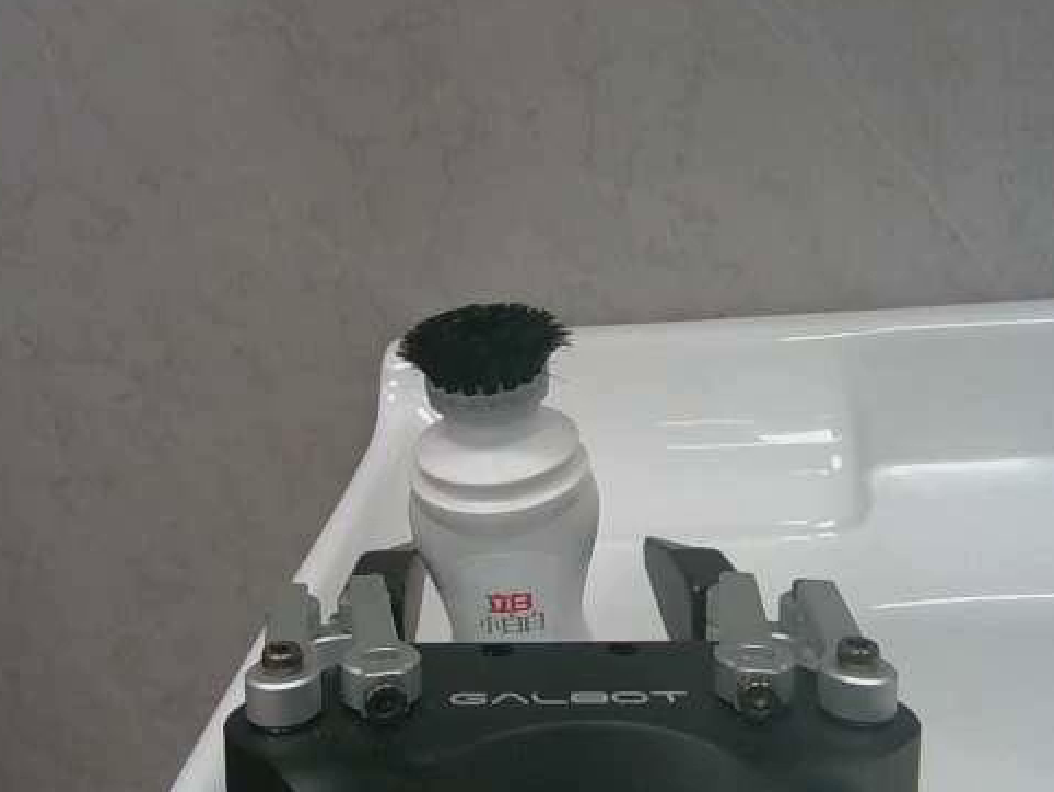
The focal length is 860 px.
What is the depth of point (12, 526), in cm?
50.4
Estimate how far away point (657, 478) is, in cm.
37.5
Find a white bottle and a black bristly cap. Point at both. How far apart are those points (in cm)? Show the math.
White bottle: at (504, 495), depth: about 17.2 cm
Black bristly cap: at (479, 348), depth: about 17.1 cm
Offset across the image: about 3.0 cm
Depth offset = 17.2 - 17.1 = 0.1 cm
Total distance = sqrt(offset across the image^2 + depth offset^2) = sqrt(3.0^2 + 0.1^2) = 3.0 cm
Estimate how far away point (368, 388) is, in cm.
43.9
